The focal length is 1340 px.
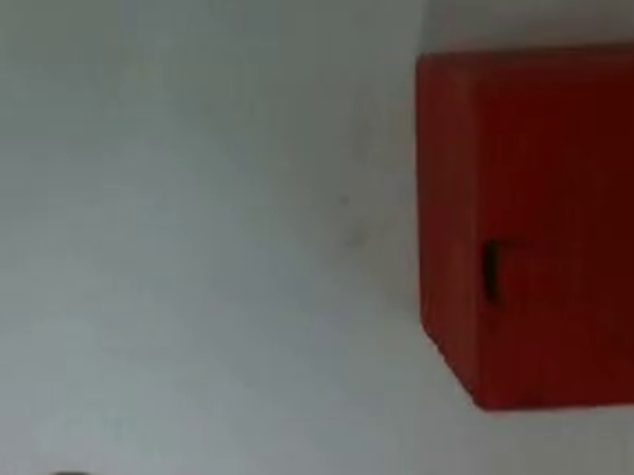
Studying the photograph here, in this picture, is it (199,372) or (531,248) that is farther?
(199,372)

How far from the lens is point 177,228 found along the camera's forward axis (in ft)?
0.796

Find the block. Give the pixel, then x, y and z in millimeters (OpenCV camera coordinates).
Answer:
[619, 219], at (43, -3, 198)

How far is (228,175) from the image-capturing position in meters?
0.242

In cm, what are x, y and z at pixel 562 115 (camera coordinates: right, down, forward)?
(3.4, -1.7, 19.5)

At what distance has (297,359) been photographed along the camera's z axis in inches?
9.81

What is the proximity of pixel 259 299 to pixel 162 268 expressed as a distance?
0.019m

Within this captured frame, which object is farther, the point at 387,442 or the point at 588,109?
the point at 387,442

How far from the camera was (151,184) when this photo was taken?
0.241 meters

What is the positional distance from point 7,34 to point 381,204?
7.4 centimetres

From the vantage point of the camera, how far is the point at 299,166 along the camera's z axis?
24.3 cm

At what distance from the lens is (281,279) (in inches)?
9.70

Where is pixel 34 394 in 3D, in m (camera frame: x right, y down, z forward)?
(-0.052, 0.029, 0.245)

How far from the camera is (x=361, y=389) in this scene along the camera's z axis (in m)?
0.251

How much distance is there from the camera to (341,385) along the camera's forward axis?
0.251 metres

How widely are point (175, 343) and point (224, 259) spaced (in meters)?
0.018

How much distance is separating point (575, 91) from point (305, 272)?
0.070m
